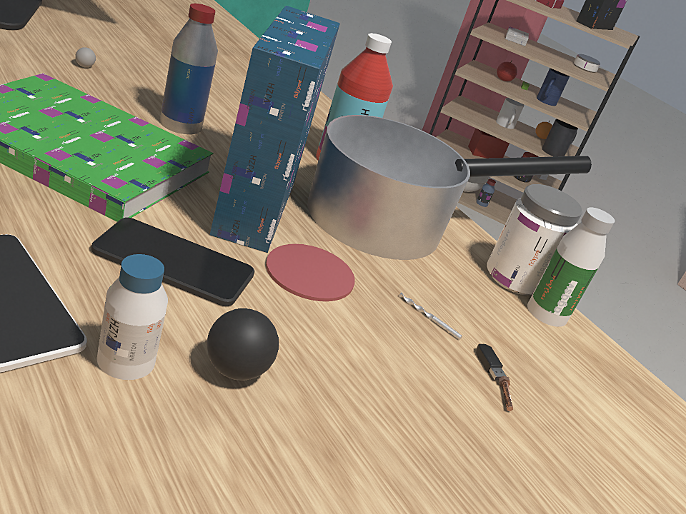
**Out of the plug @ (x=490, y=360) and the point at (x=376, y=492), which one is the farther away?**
plug @ (x=490, y=360)

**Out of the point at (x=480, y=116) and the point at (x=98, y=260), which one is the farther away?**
point at (x=480, y=116)

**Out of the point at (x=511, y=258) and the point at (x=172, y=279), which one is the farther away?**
point at (x=511, y=258)

